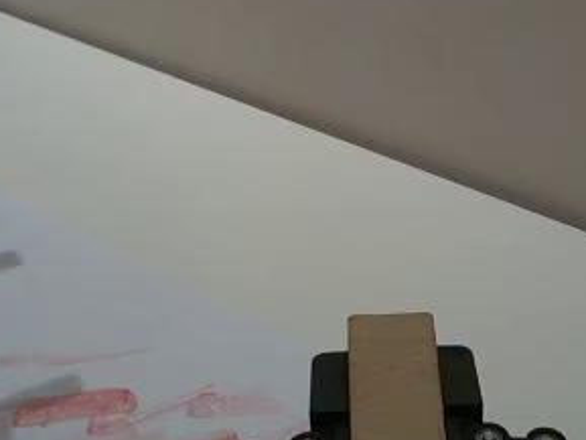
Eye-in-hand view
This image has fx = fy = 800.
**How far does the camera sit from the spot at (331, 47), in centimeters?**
Depth: 45.8 centimeters.

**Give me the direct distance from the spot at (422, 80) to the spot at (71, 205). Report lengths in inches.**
Just about 7.7 inches.

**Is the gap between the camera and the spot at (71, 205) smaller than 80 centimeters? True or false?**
True.

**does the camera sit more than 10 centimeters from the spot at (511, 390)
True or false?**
True.

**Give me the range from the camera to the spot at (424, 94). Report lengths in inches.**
Roughly 17.2 inches from the viewpoint.

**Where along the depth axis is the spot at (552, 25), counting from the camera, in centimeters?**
Close to 38.0 centimeters.

